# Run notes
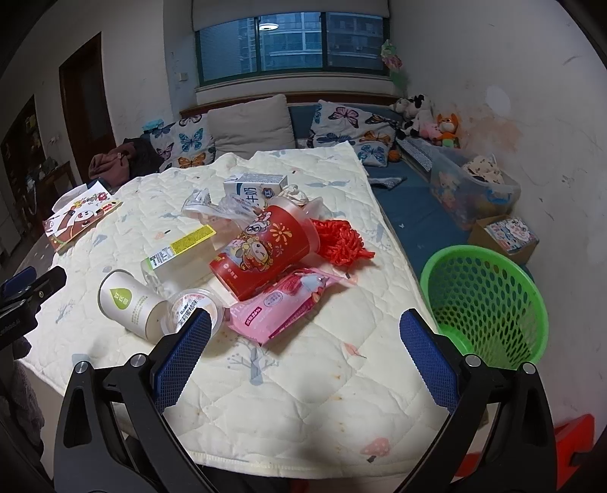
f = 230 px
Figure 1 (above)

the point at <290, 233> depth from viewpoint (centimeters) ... 25.9
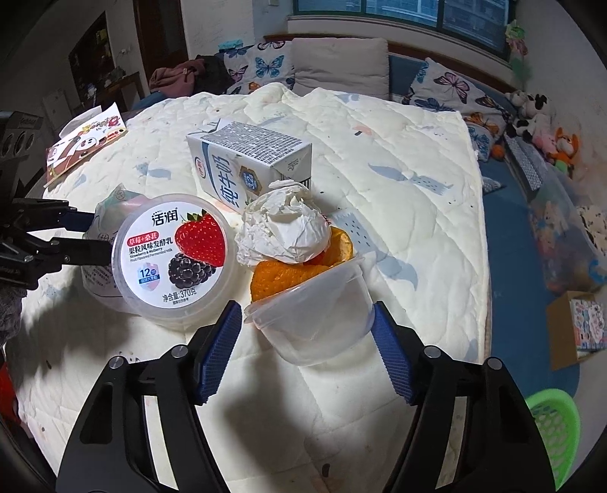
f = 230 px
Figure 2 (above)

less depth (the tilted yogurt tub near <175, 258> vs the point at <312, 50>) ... tilted yogurt tub near <175, 258>
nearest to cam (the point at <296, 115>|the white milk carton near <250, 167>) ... white milk carton near <250, 167>
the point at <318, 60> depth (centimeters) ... 106.6
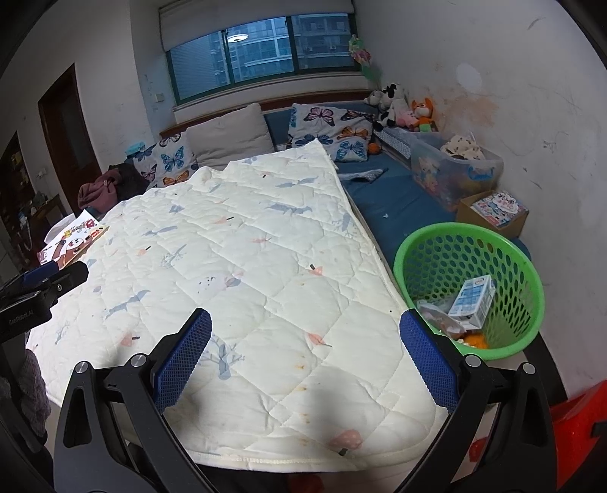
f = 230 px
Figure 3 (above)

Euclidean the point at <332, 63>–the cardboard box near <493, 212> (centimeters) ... 223.2
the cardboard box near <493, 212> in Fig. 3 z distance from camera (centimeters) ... 68.1
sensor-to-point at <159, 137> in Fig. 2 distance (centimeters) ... 32.1
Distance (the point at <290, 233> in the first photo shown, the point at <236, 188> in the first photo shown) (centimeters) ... 17.9
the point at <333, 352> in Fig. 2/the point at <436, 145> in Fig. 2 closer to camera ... point at <333, 352> in Fig. 2
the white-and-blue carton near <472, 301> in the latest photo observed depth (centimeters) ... 32.7
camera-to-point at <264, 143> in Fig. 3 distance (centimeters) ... 152.1
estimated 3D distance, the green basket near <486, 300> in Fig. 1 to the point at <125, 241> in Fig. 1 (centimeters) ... 77.1
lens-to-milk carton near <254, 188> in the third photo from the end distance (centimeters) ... 37.3
